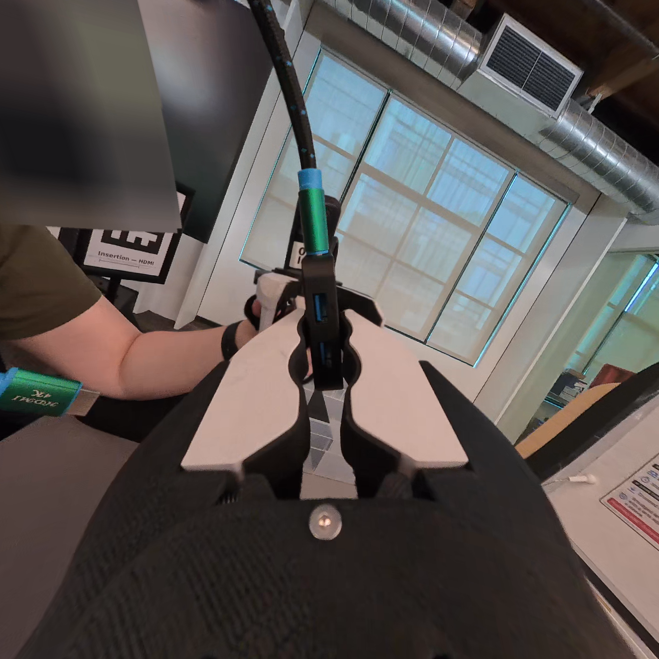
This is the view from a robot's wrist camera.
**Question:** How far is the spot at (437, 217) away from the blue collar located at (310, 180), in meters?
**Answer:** Estimated: 3.265 m.

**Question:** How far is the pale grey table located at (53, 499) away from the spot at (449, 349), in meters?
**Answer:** Estimated: 3.469 m.

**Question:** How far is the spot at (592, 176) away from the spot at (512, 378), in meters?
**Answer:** Estimated: 1.963 m.

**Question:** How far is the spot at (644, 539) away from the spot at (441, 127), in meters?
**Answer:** Estimated: 3.394 m.

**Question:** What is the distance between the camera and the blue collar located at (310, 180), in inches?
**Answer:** Roughly 4.1 in from the viewpoint.

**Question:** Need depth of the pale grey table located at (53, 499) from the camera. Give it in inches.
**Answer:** The camera is 10.4 in from the pale grey table located at (53, 499).

